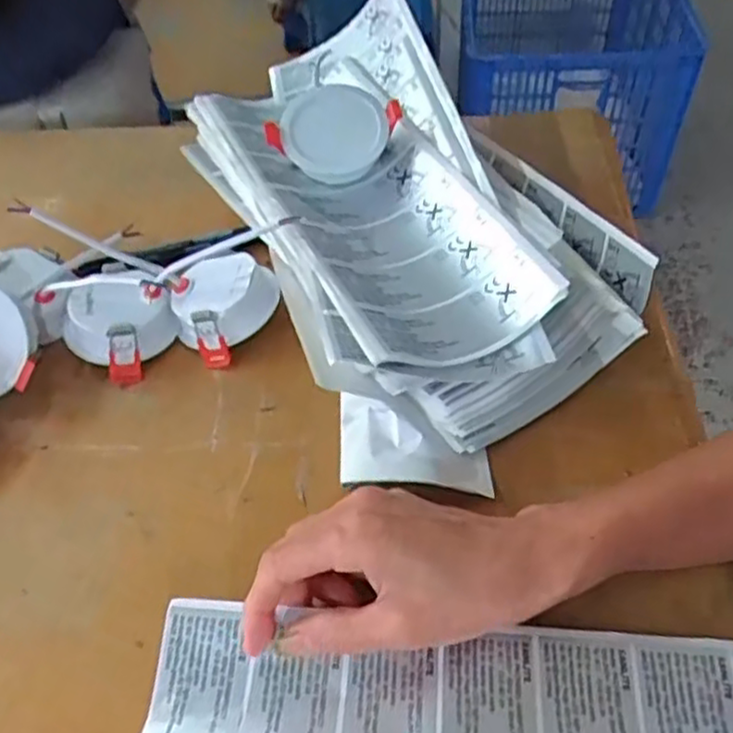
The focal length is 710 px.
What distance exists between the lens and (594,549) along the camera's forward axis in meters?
0.308

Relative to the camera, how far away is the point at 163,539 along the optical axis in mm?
376

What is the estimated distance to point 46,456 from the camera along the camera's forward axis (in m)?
0.415

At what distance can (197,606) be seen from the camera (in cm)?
33.0

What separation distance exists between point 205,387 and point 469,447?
0.166 metres

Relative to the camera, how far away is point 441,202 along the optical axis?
18.02 inches

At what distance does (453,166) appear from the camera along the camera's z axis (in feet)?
1.528

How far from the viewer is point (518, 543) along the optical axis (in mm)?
309

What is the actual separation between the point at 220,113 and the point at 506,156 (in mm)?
211

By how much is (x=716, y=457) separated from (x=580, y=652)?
4.42 inches

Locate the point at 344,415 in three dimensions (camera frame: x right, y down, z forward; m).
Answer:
(-0.012, 0.028, 0.408)

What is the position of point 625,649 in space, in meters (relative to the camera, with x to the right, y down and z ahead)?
(0.116, 0.126, 0.319)

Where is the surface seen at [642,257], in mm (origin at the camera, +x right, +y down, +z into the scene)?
(159, -63, 410)

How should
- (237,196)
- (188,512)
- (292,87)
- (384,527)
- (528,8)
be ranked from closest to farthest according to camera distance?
1. (384,527)
2. (188,512)
3. (237,196)
4. (292,87)
5. (528,8)

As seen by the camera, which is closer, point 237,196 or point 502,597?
point 502,597

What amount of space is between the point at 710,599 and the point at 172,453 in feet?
0.954

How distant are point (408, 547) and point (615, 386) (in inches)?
7.38

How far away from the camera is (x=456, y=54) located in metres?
1.596

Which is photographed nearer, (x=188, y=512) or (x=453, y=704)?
(x=453, y=704)

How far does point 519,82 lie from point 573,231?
4.115ft

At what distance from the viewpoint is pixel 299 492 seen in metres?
0.388

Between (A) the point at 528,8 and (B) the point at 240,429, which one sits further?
(A) the point at 528,8

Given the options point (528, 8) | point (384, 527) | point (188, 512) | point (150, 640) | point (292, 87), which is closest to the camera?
point (384, 527)
